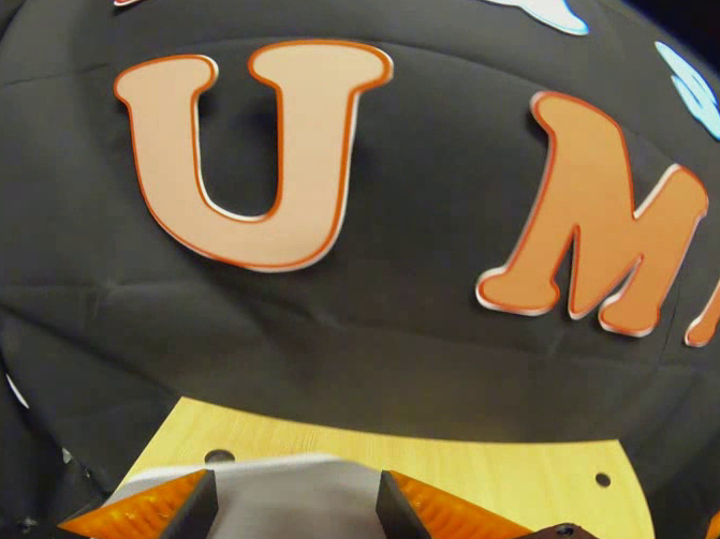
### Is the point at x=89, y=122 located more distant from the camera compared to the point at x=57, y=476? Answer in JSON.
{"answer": false}

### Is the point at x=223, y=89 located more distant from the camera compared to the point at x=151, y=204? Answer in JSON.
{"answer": false}

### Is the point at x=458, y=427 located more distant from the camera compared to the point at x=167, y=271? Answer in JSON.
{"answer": true}

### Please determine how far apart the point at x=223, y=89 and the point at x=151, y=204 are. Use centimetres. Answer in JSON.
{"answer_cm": 19.0}

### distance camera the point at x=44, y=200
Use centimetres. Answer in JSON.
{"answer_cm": 35.8}

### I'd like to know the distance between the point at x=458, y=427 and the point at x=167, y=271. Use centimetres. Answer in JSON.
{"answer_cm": 58.1}

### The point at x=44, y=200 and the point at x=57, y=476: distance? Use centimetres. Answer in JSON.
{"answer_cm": 74.4}

